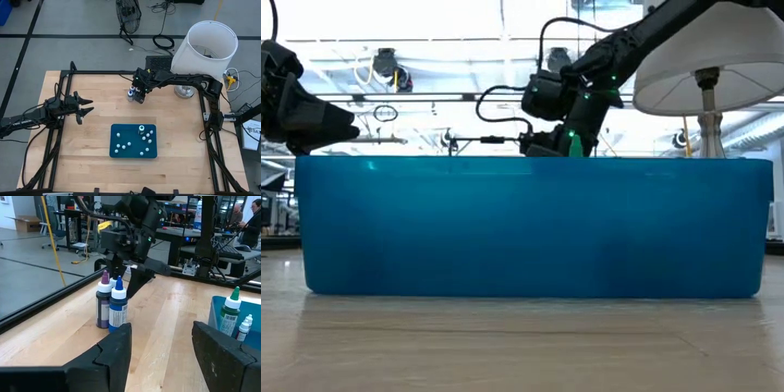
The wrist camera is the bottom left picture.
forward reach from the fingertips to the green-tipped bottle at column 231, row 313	200 millimeters.
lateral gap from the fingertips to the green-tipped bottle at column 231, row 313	Right: 152 millimeters.
